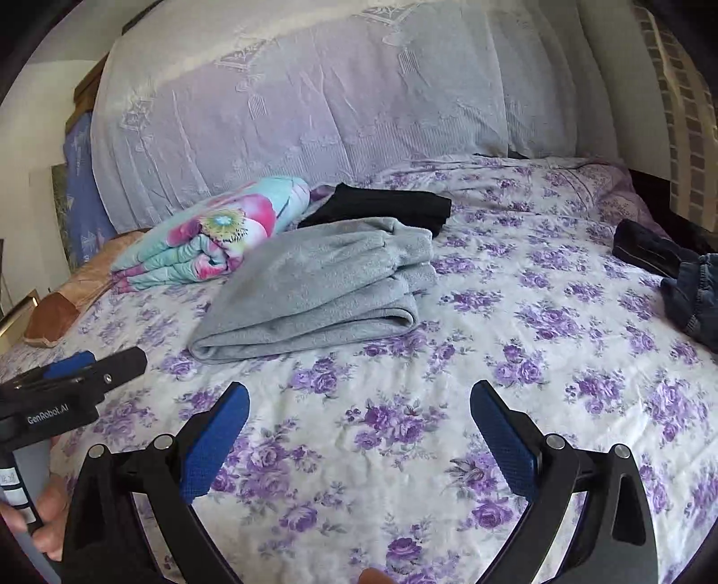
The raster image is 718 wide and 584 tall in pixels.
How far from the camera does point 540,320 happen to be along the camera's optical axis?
0.750 feet

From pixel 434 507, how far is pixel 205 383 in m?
0.218

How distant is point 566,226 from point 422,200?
1.046ft

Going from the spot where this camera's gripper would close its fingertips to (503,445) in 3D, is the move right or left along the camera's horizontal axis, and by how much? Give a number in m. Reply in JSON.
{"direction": "right", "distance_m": 0.047}

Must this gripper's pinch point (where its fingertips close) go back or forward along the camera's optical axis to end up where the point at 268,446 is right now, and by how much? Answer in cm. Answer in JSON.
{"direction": "forward", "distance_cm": 2.9}

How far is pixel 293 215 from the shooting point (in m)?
0.636

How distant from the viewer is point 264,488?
12.7cm

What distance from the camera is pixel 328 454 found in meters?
0.151

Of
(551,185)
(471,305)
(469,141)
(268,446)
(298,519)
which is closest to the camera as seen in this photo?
(298,519)

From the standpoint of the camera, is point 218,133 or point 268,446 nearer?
point 268,446

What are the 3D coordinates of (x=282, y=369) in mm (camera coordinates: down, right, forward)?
(55, -68, 232)

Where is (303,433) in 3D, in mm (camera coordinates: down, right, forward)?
(85, -38, 169)

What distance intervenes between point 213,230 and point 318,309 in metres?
0.294

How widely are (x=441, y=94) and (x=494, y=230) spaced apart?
408 mm

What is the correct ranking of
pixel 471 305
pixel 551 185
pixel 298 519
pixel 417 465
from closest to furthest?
pixel 298 519, pixel 417 465, pixel 471 305, pixel 551 185

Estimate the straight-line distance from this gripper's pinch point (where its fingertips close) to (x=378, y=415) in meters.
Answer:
0.062

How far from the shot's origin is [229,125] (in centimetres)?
63.2

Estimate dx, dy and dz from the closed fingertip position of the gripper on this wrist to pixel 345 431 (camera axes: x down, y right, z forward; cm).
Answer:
(4.6, -1.1, 4.0)

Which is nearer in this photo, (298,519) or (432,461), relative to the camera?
(298,519)

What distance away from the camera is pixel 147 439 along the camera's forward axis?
0.517ft

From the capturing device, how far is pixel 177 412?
19.0 cm

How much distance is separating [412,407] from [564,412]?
0.109 metres

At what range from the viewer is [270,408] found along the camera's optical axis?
19.3 centimetres

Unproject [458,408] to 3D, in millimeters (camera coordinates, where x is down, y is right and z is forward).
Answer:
(68, 65, 168)

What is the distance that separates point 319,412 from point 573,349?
219 millimetres

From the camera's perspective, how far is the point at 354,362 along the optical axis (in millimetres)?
228
